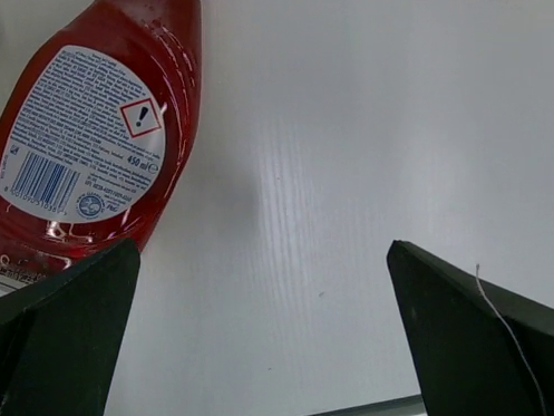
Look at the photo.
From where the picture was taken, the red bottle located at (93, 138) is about 8.1 in away.
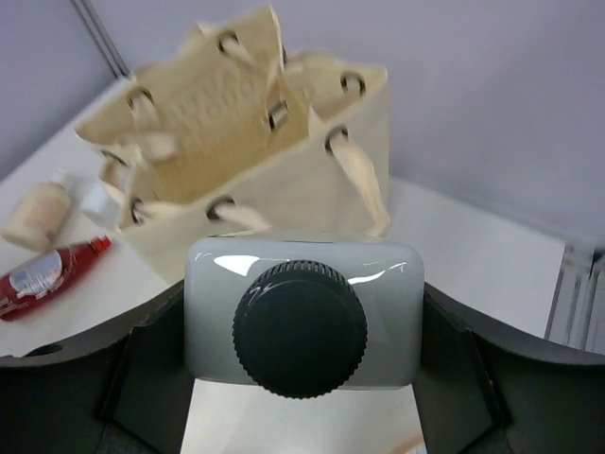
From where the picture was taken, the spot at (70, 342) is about 3.2 in away.
